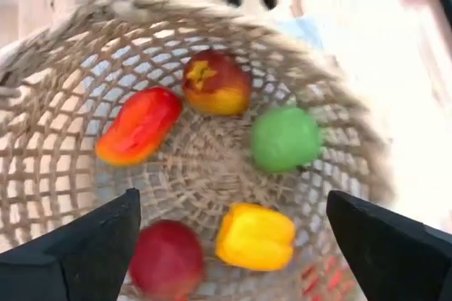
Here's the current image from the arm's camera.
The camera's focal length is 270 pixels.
Looking at the picture, what's the actual width of the green apple at pixel x=284, y=138, in inches? Answer in a sentence.
To fit around the green apple at pixel x=284, y=138, the fingers should spread 3.1 inches.
From this photo, how wide is the yellow pepper at pixel x=256, y=236, in inches? Answer in a sentence.
The span of the yellow pepper at pixel x=256, y=236 from edge to edge is 3.1 inches.
would the red-yellow apple at pixel x=217, y=82 be more than 5 inches across
Yes or no?
no
Which has the larger depth value, the red apple at pixel x=166, y=258 or the red-orange mango at pixel x=138, y=126? Answer in a sentence.
Of the red apple at pixel x=166, y=258 and the red-orange mango at pixel x=138, y=126, the camera is farther from the red-orange mango.
Can you estimate how wide the red-orange mango at pixel x=138, y=126 actually is, in inches? Answer in a sentence.
Measured across, the red-orange mango at pixel x=138, y=126 comes to 2.2 inches.
Guess the length of the red-orange mango at pixel x=138, y=126. Measure in inches. Answer in a sentence.
Tip to tip, the red-orange mango at pixel x=138, y=126 measures about 4.0 inches.
